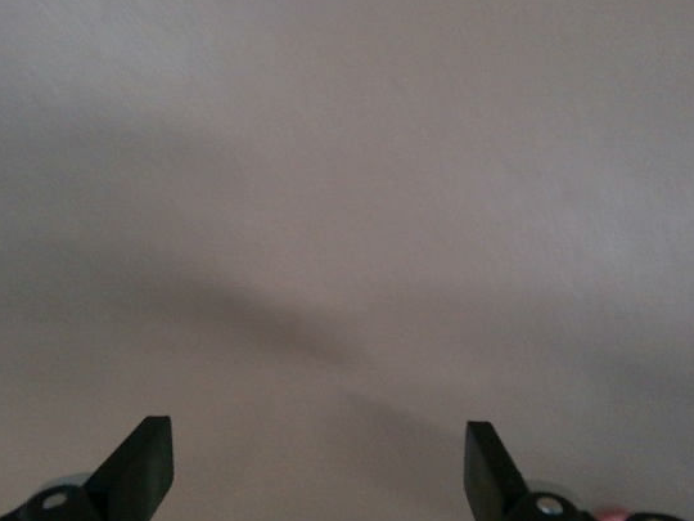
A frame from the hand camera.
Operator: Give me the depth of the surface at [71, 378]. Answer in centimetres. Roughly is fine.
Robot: 26 centimetres
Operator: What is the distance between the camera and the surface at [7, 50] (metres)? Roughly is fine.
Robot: 0.23 metres
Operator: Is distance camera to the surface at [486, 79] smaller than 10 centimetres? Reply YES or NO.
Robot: NO
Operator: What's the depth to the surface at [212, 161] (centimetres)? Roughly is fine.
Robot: 24 centimetres
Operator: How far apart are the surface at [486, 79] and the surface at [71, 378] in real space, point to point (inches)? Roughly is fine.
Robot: 10 inches
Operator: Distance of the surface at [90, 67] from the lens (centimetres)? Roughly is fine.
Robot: 23 centimetres
